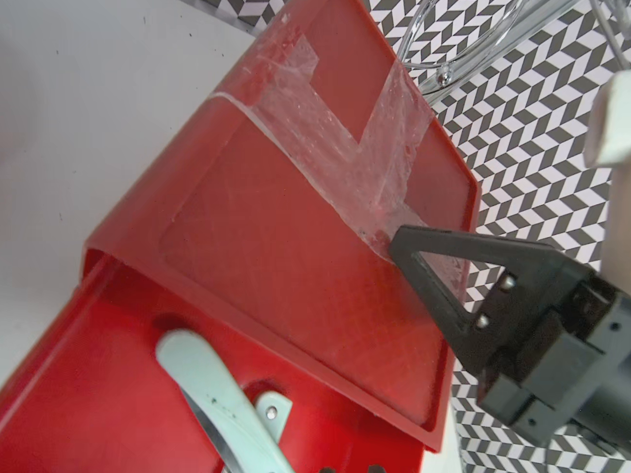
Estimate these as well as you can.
> Which way should you move, and how far in each direction, so you point directly at the red plastic chest near [296, 259]? Answer in a sentence.
The lateral and vertical move bringing the gripper in line with the red plastic chest near [296, 259] is 1.4 cm to the left and 3.3 cm up.
> How far forward must the end effector still travel before its fingertips draw level with the red plastic chest near [296, 259]? Answer in a sentence.
The approach-axis offset between the TCP and the red plastic chest near [296, 259] is 7.0 cm.
